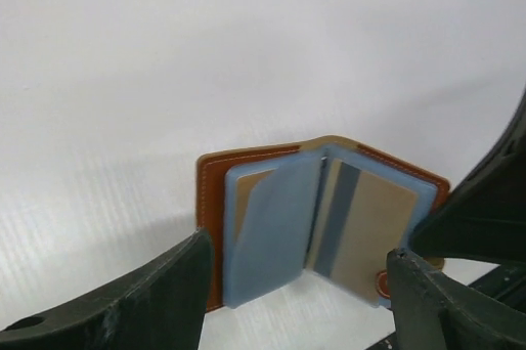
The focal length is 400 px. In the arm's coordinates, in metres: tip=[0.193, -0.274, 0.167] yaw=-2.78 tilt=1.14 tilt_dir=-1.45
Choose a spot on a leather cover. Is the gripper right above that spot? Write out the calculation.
Leather cover: pixel (323, 207)
Going straight down, the gripper lands at: (237, 268)
Gap right in the image: about 0.050 m
Gap up in the image: about 0.038 m
Image right, in the arm's axes = (cos(yaw), sin(yaw)) = (cos(-2.78), sin(-2.78)) = (-0.935, -0.354)
Image up, in the arm's axes = (-sin(yaw), cos(yaw)) = (0.354, -0.935)
Move = gap right * image right + gap up * image up = 0.050 * (-0.935, -0.354) + 0.038 * (0.354, -0.935) = (-0.033, -0.053) m
New position = tip + move = (0.193, -0.274) + (-0.033, -0.053) = (0.160, -0.327) m
Length of the move = sqrt((-0.033)^2 + (-0.053)^2) = 0.062 m
Lined up (within 0.02 m)? 0.062 >= 0.02, so no
